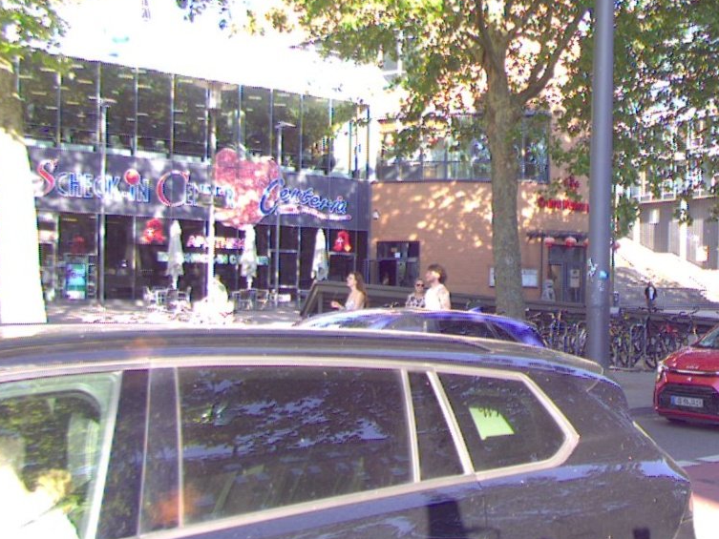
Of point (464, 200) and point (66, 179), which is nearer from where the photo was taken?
point (66, 179)

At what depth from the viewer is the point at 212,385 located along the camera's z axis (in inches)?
95.4

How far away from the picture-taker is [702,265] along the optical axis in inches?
2953

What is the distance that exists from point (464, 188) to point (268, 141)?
920 centimetres

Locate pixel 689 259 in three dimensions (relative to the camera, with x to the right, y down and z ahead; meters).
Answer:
(27.46, -0.90, 75.94)

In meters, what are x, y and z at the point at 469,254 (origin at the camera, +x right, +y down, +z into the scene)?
(5.26, -0.70, 44.86)

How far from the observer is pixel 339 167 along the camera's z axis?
48907 mm

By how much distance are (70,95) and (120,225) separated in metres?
11.7

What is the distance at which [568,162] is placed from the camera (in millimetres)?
18112

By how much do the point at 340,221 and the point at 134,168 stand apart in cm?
974

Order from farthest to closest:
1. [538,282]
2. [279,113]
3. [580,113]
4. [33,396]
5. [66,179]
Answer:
[279,113], [538,282], [66,179], [580,113], [33,396]

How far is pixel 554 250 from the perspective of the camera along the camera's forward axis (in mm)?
48748

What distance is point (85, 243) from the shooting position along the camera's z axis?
1627 inches

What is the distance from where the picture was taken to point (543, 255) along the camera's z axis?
146 feet

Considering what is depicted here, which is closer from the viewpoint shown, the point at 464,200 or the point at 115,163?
the point at 115,163

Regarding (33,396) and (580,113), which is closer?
(33,396)

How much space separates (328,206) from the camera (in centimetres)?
4609

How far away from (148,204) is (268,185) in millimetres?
5531

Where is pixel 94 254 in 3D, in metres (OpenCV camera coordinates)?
(-10.62, -0.57, 40.97)

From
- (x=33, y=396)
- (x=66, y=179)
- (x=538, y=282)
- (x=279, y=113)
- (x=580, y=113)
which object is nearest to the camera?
(x=33, y=396)

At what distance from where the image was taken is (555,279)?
145 ft

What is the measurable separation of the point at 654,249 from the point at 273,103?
132 feet

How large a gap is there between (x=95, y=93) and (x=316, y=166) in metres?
10.2
